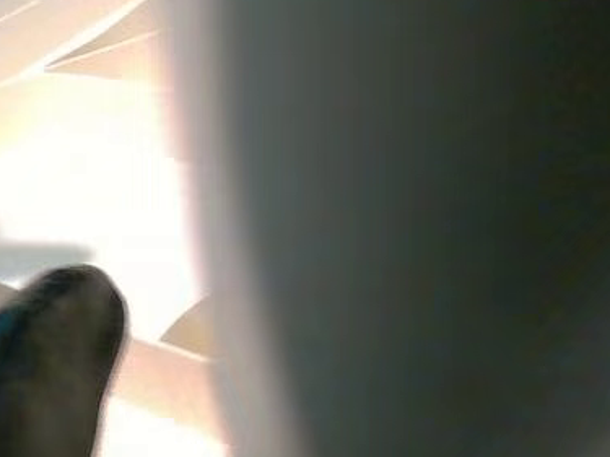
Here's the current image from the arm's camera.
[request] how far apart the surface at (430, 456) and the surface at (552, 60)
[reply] approximately 0.06m
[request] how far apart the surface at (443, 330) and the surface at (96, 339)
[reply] approximately 0.04m
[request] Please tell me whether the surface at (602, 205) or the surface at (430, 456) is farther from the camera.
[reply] the surface at (430, 456)
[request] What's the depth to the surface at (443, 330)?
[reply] approximately 0.08m
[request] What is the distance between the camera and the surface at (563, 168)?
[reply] approximately 0.07m
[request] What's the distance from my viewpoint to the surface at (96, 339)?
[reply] approximately 0.09m
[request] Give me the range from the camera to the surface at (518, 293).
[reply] approximately 0.07m
